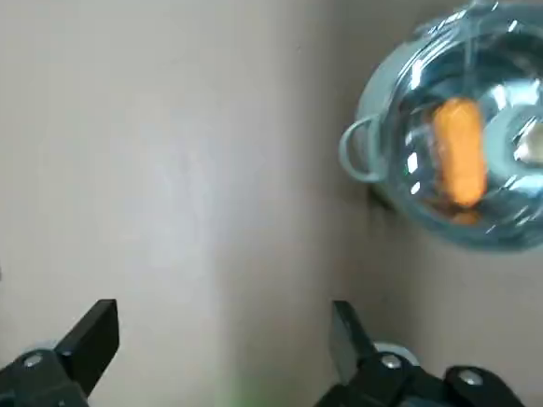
Q1. How far must the arm move sideways so the gripper is aligned with the orange corn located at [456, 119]? No need to be exact. Tell me briefly.
A1. From here, 23 cm to the right.

Q2. How far forward must the end effector still travel before its fingertips draw level with the orange corn? No need to be exact. Answer in a sentence.
A2. That'd be 24 cm.

